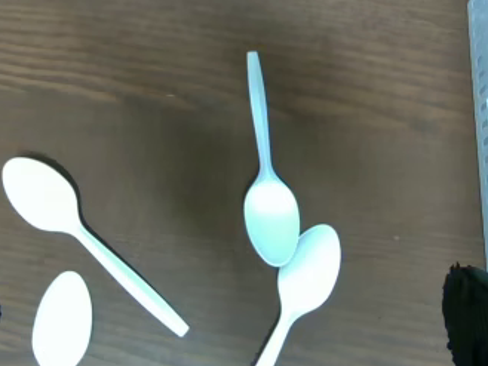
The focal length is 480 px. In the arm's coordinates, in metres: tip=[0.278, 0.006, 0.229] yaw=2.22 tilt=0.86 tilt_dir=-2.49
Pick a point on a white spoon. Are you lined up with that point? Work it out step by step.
White spoon: pixel (272, 211)
Going straight down, the gripper lands at: (211, 317)
Offset right in the picture ~ 0.041 m
Offset up in the picture ~ 0.067 m
Picture right, in the arm's axes = (cos(yaw), sin(yaw)) = (cos(2.22), sin(2.22)) = (-0.605, 0.797)
Picture up, in the arm's axes = (-sin(yaw), cos(yaw)) = (-0.797, -0.605)
Move = offset right * picture right + offset up * picture up = 0.041 * (-0.605, 0.797) + 0.067 * (-0.797, -0.605) = (-0.078, -0.008) m
New position = tip + move = (0.278, 0.006) + (-0.078, -0.008) = (0.200, -0.002) m
Length of the move = sqrt((-0.078)**2 + (-0.008)**2) = 0.078 m
Lined up (within 0.02 m)? 0.078 >= 0.02, so no
